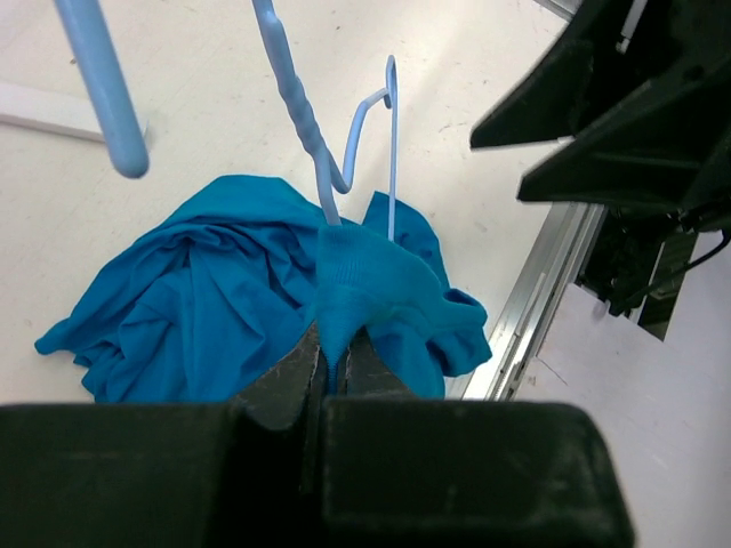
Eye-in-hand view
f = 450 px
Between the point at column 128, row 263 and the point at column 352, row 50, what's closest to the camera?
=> the point at column 128, row 263
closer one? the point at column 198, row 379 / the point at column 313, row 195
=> the point at column 198, row 379
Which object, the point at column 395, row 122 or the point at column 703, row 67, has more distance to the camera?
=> the point at column 395, row 122
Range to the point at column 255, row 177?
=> 14.8 inches
